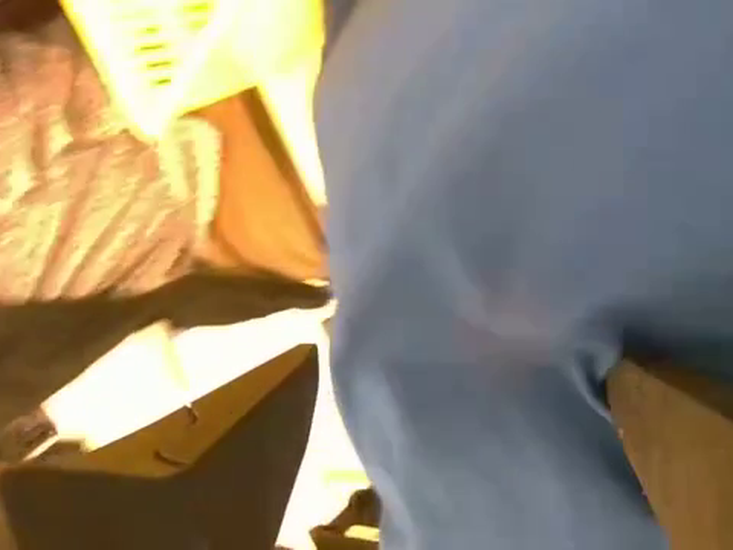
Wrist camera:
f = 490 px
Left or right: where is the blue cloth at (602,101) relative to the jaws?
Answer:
Right
